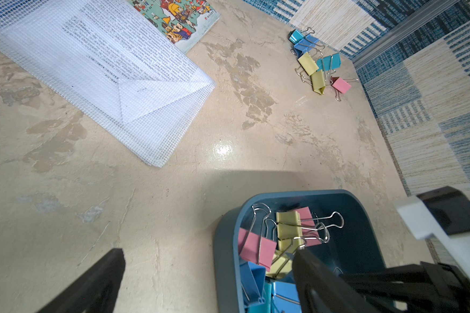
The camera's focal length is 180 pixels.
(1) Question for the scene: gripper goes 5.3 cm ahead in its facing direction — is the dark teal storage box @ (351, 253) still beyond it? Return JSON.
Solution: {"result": true}
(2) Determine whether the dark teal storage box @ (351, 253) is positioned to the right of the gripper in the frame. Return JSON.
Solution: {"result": true}
